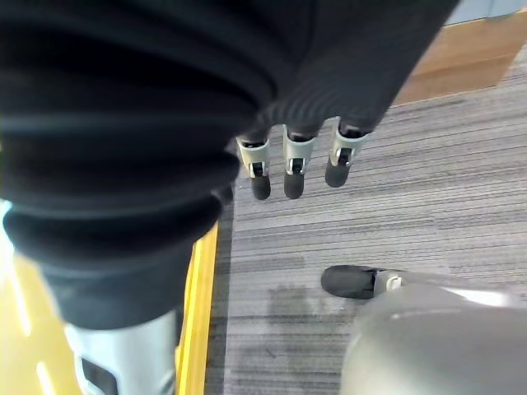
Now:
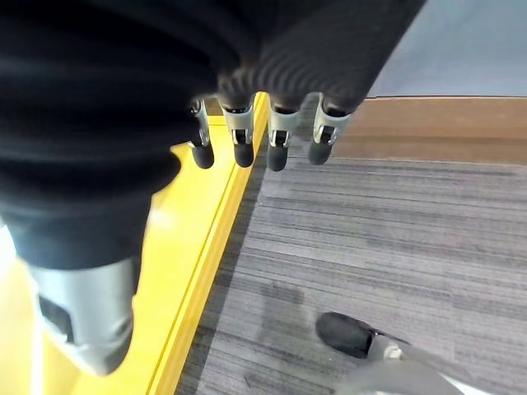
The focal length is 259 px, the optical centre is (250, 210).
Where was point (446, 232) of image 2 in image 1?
[417, 166]
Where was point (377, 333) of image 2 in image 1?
[378, 271]
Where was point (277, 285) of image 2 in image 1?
[275, 257]
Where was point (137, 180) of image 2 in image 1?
on the gripper
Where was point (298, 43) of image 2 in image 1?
on the gripper
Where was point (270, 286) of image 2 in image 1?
[269, 261]
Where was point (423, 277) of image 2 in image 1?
[407, 212]
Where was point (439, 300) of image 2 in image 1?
[426, 228]
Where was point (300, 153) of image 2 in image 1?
hidden
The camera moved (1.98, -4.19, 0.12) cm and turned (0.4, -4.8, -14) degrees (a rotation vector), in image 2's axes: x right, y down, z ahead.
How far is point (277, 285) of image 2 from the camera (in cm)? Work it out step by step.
Same point in image 1: (275, 257)
Lens distortion: small
Corrected for the turn = (275, 257) rotated by (-0.4, 4.8, 14) degrees = (284, 267)
Shift in y = 267 - 285 = -18 px
Pixels from centre = 267 - 210 = 57 px
Depth = (focal length * move down - pixels from centre * move ahead) / shift = (259 * (-4.19) - 57 * 0.12) / (-18) = (-1085.21 - 6.84) / (-18) = -1092.05 / (-18) = 60.7 cm
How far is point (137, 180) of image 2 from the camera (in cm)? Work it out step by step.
Same point in image 1: it moves with the camera, so can't triangulate
Depth by eye ≈ 6.3 cm
